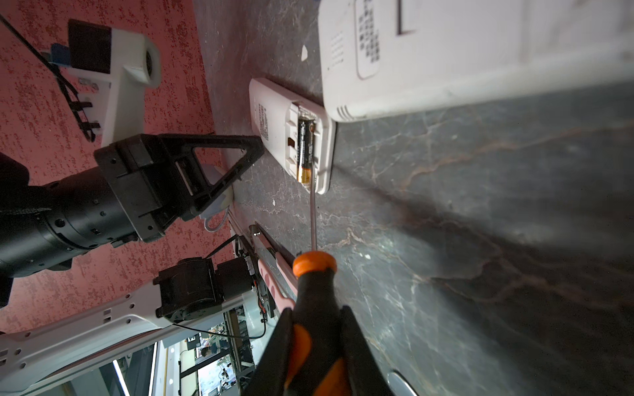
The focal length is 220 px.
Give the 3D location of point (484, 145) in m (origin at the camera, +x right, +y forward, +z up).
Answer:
(0.053, 0.069, 0.014)

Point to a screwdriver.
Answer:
(313,271)

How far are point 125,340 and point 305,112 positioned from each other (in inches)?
17.53

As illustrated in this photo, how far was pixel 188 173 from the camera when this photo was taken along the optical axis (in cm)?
18.5

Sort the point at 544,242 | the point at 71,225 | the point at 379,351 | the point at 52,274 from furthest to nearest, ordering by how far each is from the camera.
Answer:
1. the point at 52,274
2. the point at 71,225
3. the point at 379,351
4. the point at 544,242

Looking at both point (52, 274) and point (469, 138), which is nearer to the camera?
point (469, 138)

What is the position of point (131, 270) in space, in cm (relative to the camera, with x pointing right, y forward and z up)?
(-48.6, 59.6, -19.7)

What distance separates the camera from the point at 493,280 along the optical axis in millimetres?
74

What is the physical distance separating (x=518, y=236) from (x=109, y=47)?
0.248 metres

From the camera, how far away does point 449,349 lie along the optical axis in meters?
0.094

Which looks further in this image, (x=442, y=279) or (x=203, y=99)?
(x=203, y=99)

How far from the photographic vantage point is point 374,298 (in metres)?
0.132

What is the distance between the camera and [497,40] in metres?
0.049

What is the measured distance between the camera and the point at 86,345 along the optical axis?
0.997ft

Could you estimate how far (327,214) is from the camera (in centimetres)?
16.2

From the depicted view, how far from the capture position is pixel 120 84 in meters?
0.163

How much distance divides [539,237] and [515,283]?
0.016 metres

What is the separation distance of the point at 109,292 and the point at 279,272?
0.597 meters
